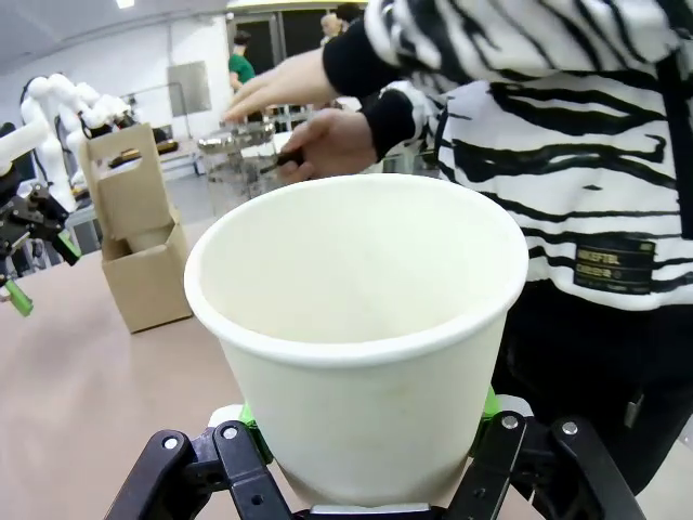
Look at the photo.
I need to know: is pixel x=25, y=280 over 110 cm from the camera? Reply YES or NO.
NO

